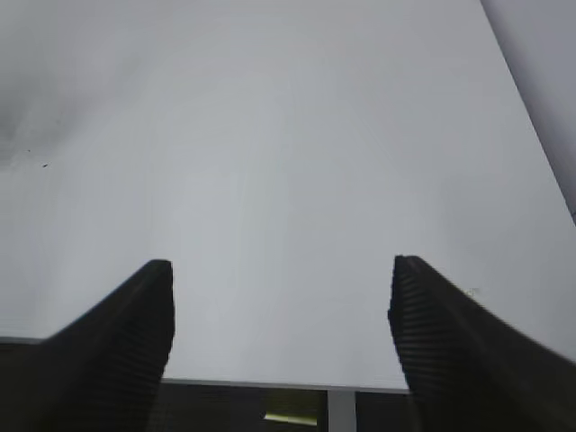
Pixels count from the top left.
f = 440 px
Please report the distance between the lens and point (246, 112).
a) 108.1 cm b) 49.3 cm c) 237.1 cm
b
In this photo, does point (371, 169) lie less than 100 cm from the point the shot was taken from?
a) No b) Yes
b
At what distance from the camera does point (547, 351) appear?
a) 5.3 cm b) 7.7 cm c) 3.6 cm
b
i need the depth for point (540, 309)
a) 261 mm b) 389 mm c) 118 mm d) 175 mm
b
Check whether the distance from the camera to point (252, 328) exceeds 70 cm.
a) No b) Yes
a
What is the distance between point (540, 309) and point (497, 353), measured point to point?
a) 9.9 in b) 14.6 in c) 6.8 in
b
